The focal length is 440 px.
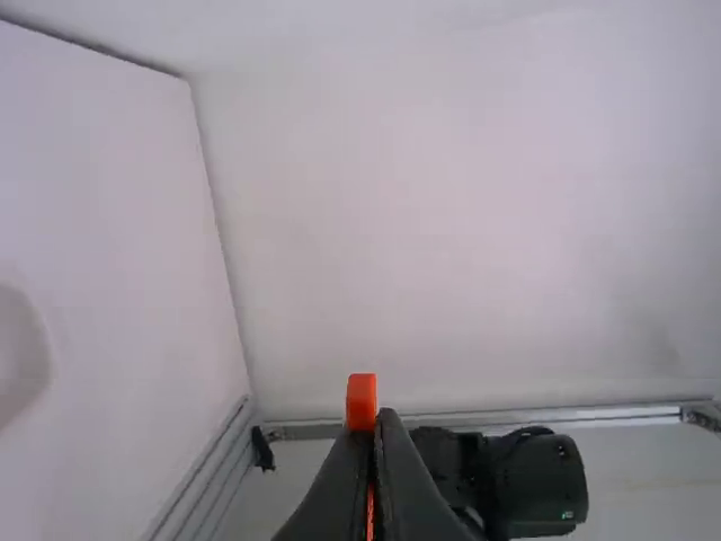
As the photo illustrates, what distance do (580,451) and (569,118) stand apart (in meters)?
0.671

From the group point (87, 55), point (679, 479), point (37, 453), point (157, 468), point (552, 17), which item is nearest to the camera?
point (37, 453)

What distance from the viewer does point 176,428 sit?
724 mm

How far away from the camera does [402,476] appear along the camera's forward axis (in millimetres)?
65

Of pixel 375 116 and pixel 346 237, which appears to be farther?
pixel 346 237

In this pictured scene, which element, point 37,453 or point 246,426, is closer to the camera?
point 37,453

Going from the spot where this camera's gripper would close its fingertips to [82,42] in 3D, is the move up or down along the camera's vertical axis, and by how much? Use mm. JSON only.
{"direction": "up", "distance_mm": 359}

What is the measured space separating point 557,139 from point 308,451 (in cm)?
85.4

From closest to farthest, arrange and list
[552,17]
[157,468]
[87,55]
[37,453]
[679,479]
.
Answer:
[37,453], [87,55], [157,468], [552,17], [679,479]

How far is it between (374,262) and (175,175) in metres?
0.418

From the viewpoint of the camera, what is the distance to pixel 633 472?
0.862m

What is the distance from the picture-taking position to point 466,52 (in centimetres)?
81.9

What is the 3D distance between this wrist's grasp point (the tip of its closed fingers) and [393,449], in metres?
0.022

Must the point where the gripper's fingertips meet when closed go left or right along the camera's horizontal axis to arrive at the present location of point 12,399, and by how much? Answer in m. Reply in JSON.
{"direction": "left", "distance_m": 0.353}

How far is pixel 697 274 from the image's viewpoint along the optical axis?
86.4 cm

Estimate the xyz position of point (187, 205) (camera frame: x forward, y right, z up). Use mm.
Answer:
(830, -346, 131)

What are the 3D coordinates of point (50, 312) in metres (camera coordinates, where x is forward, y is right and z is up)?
(0.499, -0.367, -0.044)

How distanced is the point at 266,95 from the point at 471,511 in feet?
2.718

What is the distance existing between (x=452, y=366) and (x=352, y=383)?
0.920 m

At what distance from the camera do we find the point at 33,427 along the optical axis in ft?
1.526

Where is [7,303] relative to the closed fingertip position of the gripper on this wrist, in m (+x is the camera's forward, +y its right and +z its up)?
(0.334, -0.358, 0.006)

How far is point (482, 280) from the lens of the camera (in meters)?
0.916

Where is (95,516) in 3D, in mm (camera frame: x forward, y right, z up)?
(536, -339, -298)

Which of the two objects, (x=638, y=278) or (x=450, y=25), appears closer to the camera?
(x=450, y=25)

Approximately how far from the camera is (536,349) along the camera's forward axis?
3.073ft

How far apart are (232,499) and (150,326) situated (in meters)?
0.379

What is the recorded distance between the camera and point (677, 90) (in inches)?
31.36
